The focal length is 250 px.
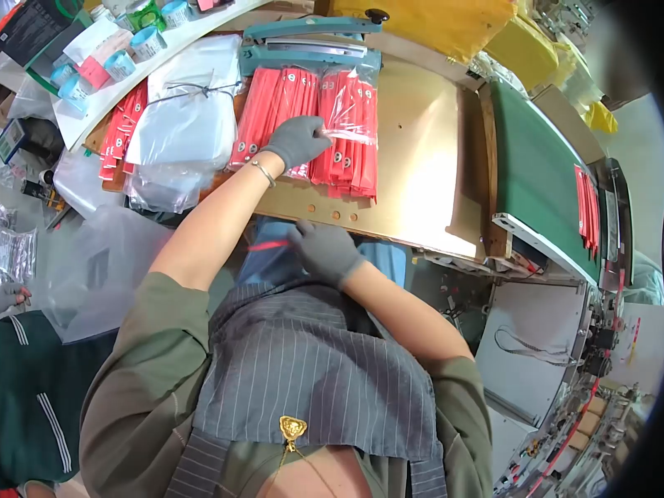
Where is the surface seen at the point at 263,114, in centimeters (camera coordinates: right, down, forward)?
(-12.1, -25.4, 41.6)

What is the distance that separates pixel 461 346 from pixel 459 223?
0.29m

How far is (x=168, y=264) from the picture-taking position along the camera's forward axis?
230 millimetres

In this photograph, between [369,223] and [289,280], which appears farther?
[369,223]

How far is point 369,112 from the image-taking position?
17.19 inches

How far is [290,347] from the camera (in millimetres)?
225

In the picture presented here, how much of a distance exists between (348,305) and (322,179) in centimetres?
21.9

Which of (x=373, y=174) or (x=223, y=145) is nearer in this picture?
(x=223, y=145)

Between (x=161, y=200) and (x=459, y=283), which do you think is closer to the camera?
(x=161, y=200)

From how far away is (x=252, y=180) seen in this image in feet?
0.99

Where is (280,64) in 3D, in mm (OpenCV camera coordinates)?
(-95, -397, 432)

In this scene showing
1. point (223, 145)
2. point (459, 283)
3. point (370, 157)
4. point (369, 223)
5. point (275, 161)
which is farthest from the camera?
point (459, 283)

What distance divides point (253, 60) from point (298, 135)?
0.852 feet

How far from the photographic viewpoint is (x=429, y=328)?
1.052ft

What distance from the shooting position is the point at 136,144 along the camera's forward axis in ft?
1.10

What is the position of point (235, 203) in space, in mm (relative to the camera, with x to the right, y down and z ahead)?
(-111, -53, 276)

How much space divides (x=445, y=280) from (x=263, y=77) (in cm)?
106.1

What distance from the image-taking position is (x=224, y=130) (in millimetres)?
387

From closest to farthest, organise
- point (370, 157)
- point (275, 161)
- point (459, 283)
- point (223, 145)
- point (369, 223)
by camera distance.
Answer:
point (275, 161), point (223, 145), point (370, 157), point (369, 223), point (459, 283)

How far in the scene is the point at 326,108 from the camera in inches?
16.35

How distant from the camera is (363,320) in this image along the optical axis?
1.180 ft

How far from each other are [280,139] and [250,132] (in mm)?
109

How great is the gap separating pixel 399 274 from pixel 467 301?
83.0 cm
